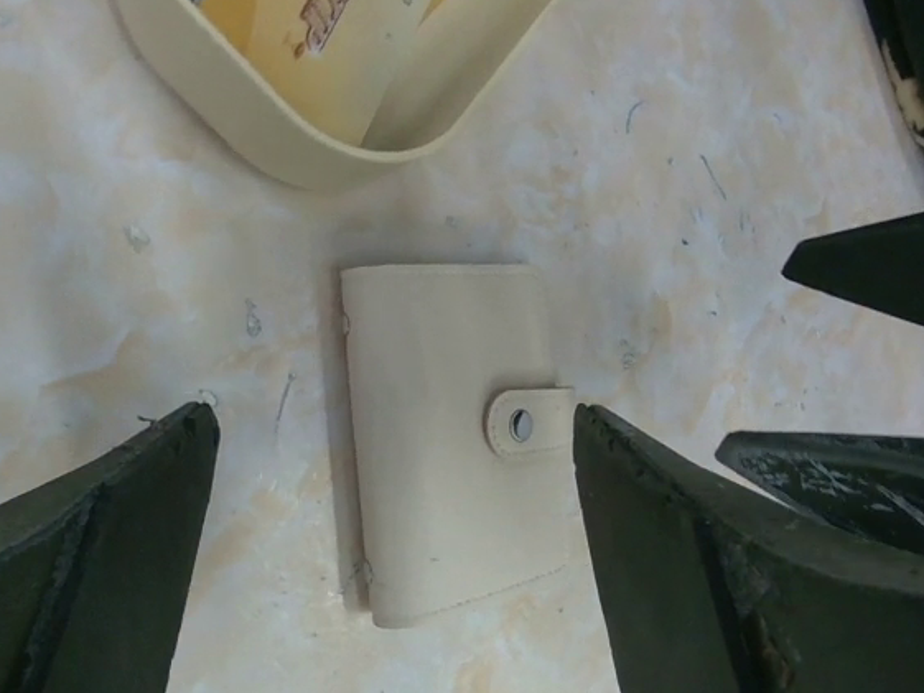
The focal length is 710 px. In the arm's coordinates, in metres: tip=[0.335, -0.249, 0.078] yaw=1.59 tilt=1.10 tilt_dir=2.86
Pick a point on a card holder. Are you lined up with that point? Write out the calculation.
Card holder: pixel (460, 400)
Spot straight below the gripper: (282, 423)
Error right in the picture: about 0.050 m
Error up in the picture: about 0.007 m
Picture right, in the arm's axes = (cos(yaw), sin(yaw)) = (cos(1.59), sin(1.59)) = (-0.019, 1.000)
Picture up, in the arm's axes = (-sin(yaw), cos(yaw)) = (-1.000, -0.019)
Move = error right * picture right + error up * picture up = 0.050 * (-0.019, 1.000) + 0.007 * (-1.000, -0.019) = (-0.008, 0.050) m
New position = tip + move = (0.335, -0.249) + (-0.008, 0.050) = (0.327, -0.199) m
Distance to move = sqrt((-0.008)^2 + 0.050^2) = 0.051 m
Lined up (within 0.02 m)? 0.051 >= 0.02, so no
